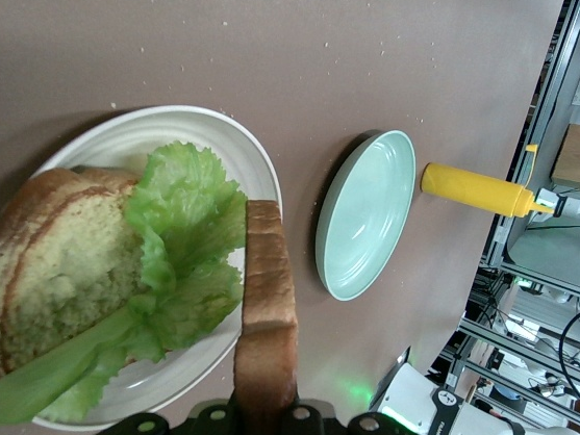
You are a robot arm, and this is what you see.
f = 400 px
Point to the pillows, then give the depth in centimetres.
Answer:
No pillows in view
Please report the distance between the lens and the lettuce @ (182,252). Measure in centimetres.
Answer:
21.4
